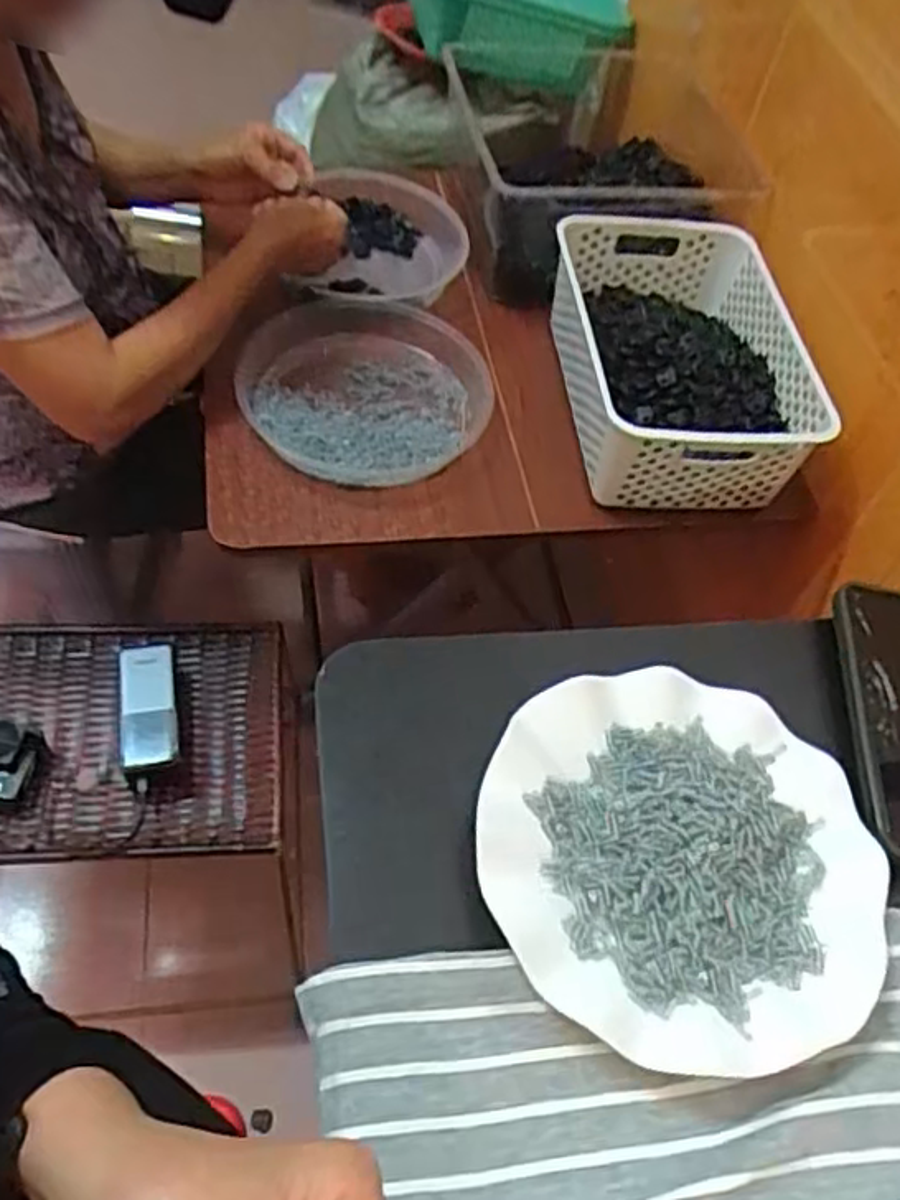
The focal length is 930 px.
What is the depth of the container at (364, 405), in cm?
87.9
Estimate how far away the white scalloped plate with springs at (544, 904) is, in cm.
43.1
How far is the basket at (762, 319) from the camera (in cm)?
89.7
